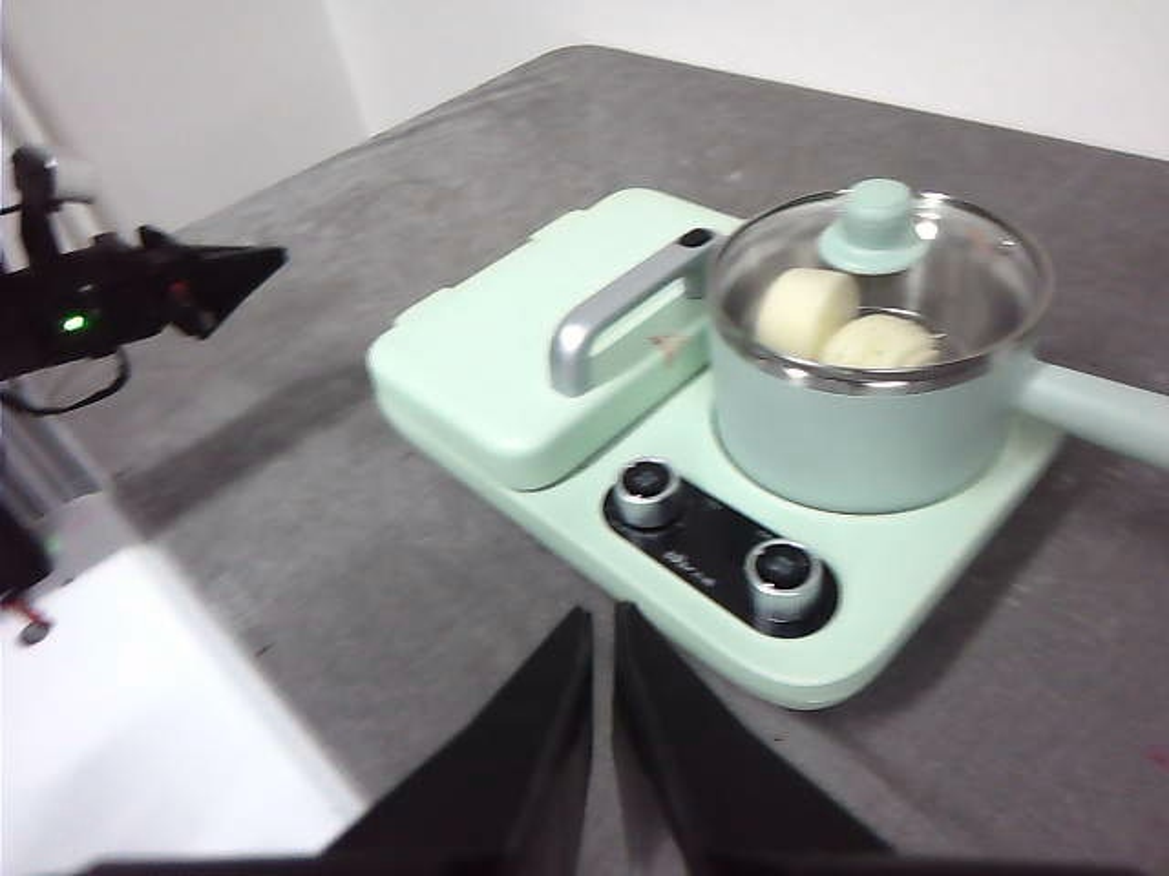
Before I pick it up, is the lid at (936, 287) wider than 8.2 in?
No.
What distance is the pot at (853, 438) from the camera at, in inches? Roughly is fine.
15
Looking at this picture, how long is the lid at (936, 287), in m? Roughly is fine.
0.15
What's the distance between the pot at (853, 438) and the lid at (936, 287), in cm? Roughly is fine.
10
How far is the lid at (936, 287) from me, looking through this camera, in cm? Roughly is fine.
42
